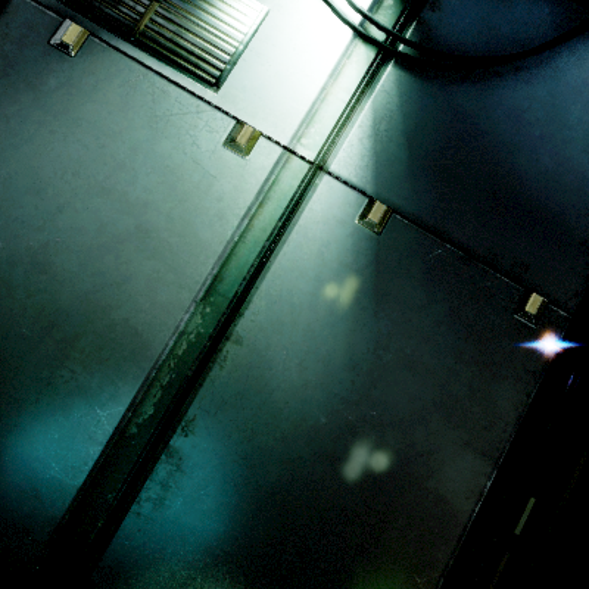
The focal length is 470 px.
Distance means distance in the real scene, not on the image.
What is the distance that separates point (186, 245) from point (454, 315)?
1.45 meters

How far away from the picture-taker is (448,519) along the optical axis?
2235 millimetres

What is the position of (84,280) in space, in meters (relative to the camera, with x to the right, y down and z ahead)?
(-1.02, -0.04, 2.52)

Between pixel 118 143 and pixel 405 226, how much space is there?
1538 mm

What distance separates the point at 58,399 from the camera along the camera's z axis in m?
2.39

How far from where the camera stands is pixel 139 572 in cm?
220

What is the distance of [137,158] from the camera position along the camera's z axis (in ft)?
8.73

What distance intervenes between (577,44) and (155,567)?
12.1 feet

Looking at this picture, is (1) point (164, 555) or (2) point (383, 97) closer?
(1) point (164, 555)

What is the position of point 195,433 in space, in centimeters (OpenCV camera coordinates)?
(-49, 70, 235)

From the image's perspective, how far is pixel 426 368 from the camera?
2.41 meters

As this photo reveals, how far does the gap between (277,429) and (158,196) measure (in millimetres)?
1337

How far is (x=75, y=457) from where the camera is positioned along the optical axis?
233 cm

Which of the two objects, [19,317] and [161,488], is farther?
[19,317]

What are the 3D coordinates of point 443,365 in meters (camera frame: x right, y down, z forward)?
(0.80, 0.39, 2.41)

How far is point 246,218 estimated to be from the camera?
2590 mm

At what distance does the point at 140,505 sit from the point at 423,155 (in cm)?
235

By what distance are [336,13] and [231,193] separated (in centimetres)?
116

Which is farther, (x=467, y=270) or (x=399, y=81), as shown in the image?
(x=399, y=81)

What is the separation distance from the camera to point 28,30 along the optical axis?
110 inches

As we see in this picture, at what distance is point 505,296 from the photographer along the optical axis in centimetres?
249

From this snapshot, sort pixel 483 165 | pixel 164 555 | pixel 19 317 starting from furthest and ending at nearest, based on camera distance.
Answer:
pixel 483 165 → pixel 19 317 → pixel 164 555

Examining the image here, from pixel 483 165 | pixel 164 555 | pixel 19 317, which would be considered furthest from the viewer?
pixel 483 165
